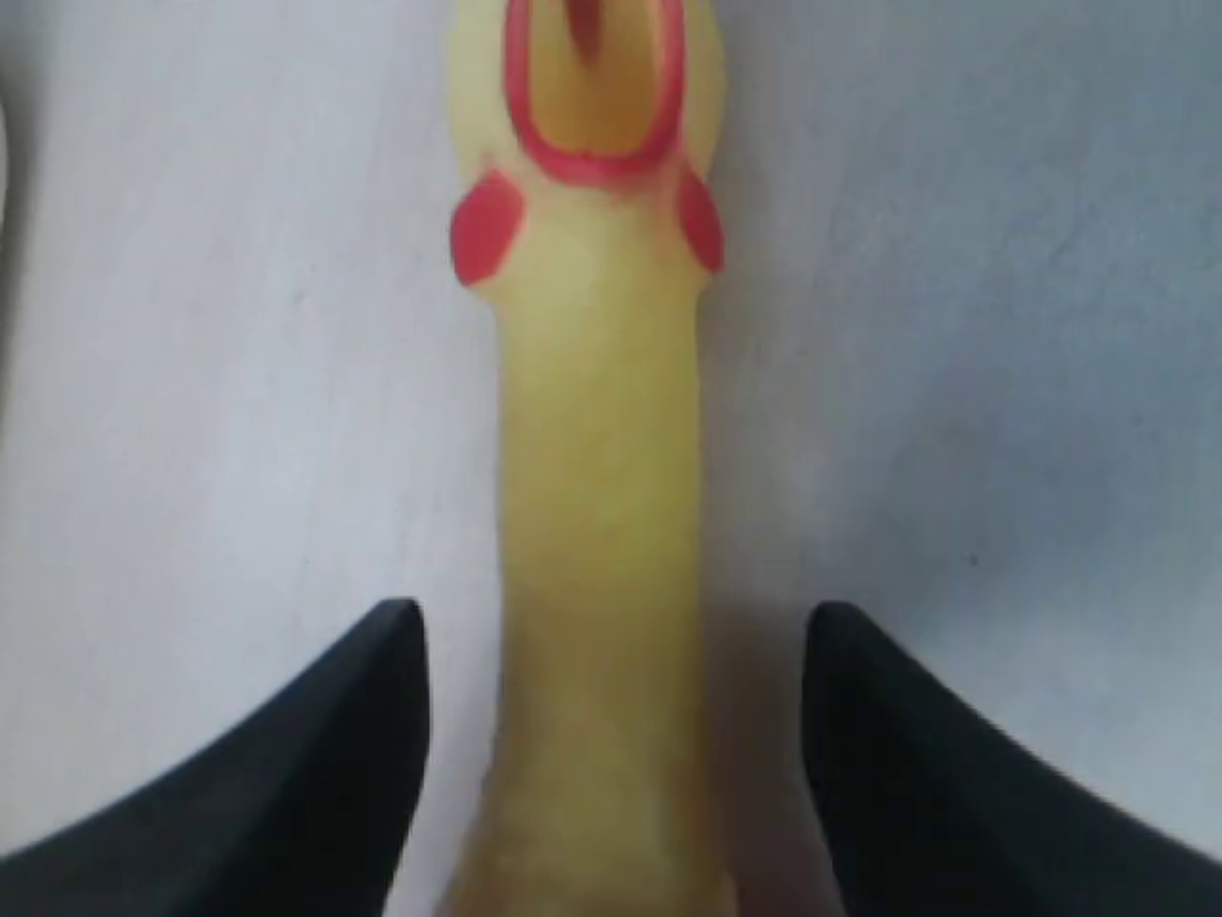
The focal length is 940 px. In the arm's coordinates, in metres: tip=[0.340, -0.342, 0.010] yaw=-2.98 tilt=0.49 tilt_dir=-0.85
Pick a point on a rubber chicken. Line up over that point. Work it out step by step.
Rubber chicken: at (583, 100)
Going straight down, the gripper lands at: (622, 667)
Gap right in the image ~ 0.000 m
Gap up in the image ~ 0.068 m
Image right, in the arm's axes = (cos(yaw), sin(yaw)) = (cos(-2.98), sin(-2.98)) = (-0.987, -0.161)
Image up, in the arm's axes = (-sin(yaw), cos(yaw)) = (0.161, -0.987)
Move = gap right * image right + gap up * image up = 0.000 * (-0.987, -0.161) + 0.068 * (0.161, -0.987) = (0.011, -0.067) m
New position = tip + move = (0.340, -0.342) + (0.011, -0.067) = (0.351, -0.409) m
Distance to move = sqrt(0.011**2 + (-0.067)**2) = 0.068 m
Lined up before the move (within 0.02 m)? 0.068 >= 0.02, so no
